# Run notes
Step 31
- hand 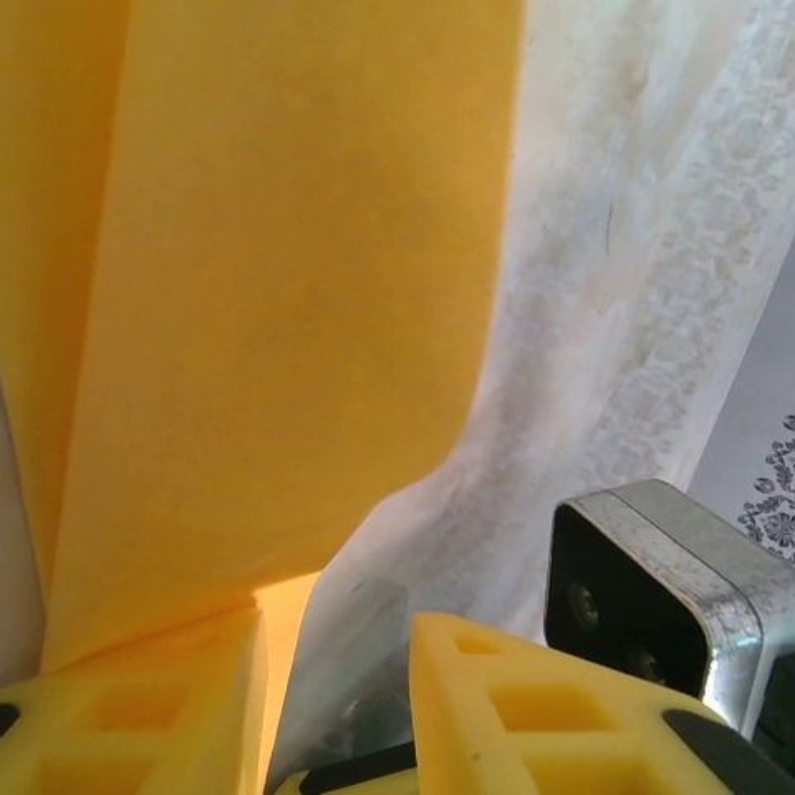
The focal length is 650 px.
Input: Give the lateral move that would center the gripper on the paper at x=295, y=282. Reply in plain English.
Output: 6 mm to the left to line up with the paper at x=295, y=282.
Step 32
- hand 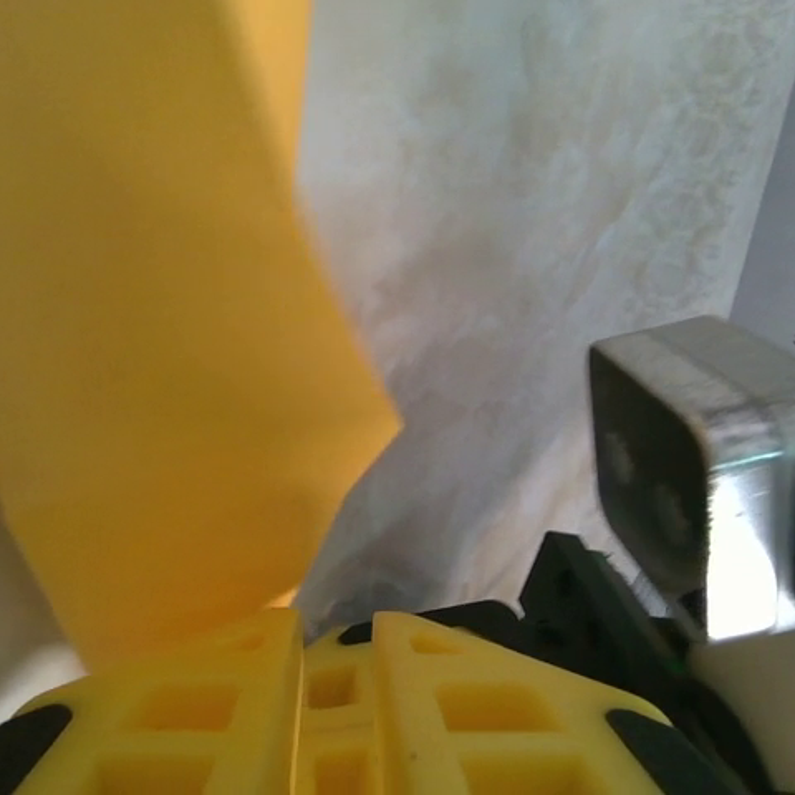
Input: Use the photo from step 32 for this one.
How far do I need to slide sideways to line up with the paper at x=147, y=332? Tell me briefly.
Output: Approximately 26 mm to the left.
